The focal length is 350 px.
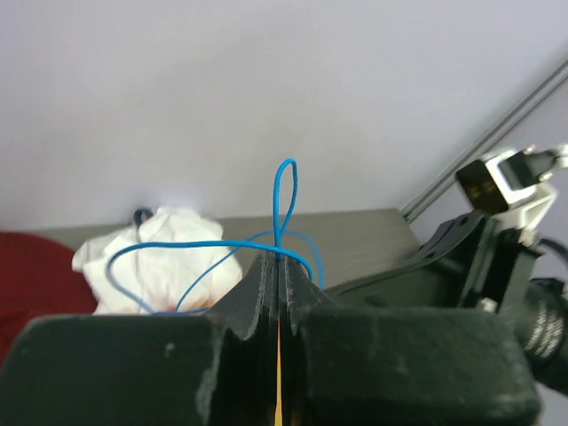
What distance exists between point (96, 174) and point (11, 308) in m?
0.179

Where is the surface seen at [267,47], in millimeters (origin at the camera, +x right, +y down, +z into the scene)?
(-20, -191, 395)

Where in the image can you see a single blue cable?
[285,162]

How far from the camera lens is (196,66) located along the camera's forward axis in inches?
14.99

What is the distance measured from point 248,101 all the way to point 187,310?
28.1 centimetres

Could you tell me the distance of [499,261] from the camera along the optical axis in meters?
0.206

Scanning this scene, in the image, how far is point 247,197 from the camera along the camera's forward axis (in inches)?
24.25

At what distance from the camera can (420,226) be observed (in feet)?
2.980

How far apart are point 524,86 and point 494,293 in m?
0.631

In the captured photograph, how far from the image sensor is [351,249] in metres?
0.726

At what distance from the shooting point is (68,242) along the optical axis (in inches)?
19.33

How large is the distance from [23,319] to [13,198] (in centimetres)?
15.5

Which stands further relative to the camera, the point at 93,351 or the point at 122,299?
the point at 122,299

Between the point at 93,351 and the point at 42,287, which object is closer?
the point at 93,351

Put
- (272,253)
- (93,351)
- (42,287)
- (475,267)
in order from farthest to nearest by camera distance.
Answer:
1. (42,287)
2. (475,267)
3. (272,253)
4. (93,351)

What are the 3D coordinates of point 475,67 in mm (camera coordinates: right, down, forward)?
(307, -237, 557)

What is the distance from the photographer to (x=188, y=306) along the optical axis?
45.4cm

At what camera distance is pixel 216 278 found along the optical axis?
19.81 inches
